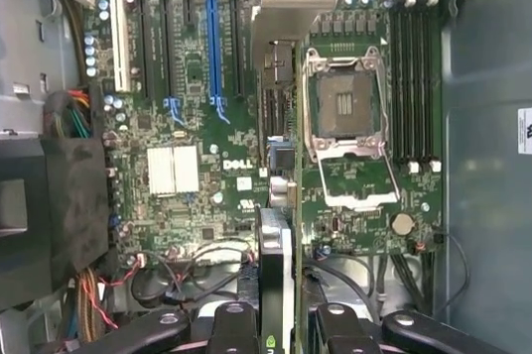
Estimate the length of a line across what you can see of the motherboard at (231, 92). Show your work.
Physical span ≈ 30.6 cm
Opposite edges: (101, 98), (439, 83)
Apparent span = sqrt((439 - 101)^2 + (98 - 83)^2) = 338 px
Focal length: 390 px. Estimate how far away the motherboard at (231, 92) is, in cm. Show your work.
Depth = focal length * physical span / apparent span = 390 * 30.6 / 338 = 35.3 cm
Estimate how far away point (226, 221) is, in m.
0.363
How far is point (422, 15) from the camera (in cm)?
35.1
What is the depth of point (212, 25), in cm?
34.7
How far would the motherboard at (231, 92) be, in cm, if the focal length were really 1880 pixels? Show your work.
Depth = focal length * physical span / apparent span = 1880 * 30.6 / 338 = 170.2 cm
